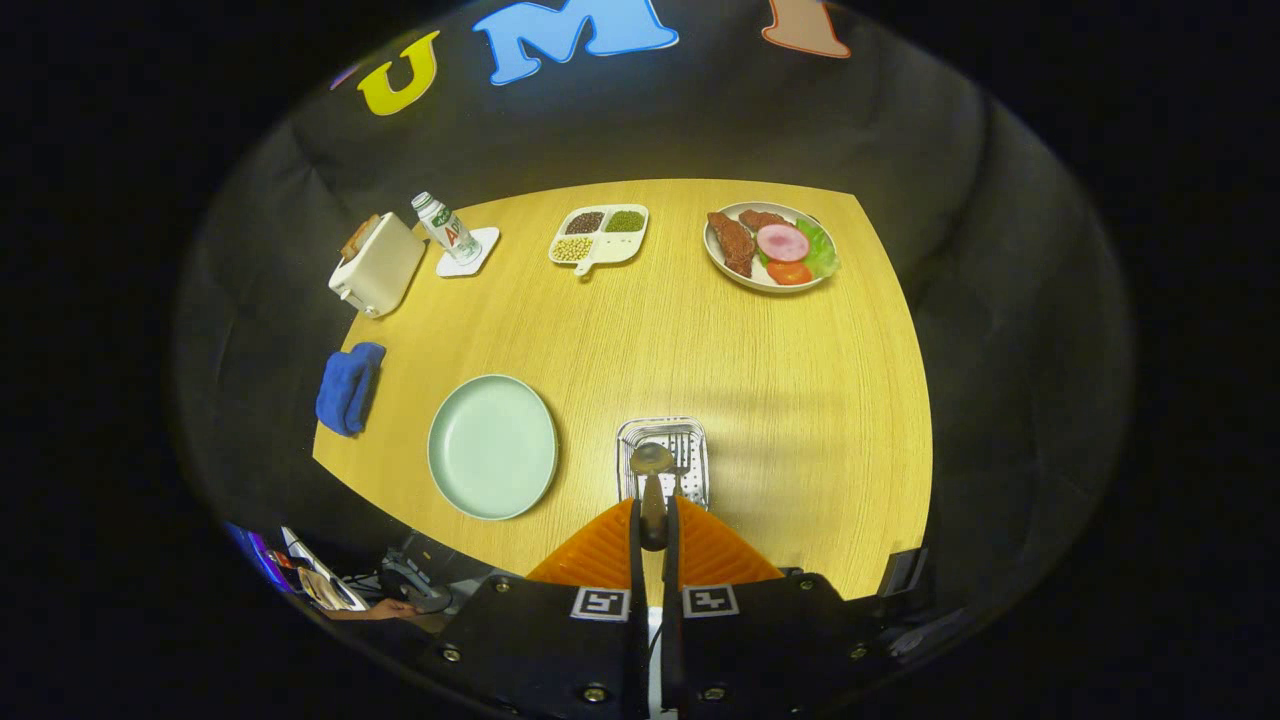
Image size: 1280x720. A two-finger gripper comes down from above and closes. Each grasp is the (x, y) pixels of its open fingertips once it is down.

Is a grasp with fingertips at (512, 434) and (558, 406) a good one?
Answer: Yes

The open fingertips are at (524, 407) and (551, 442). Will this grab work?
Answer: No

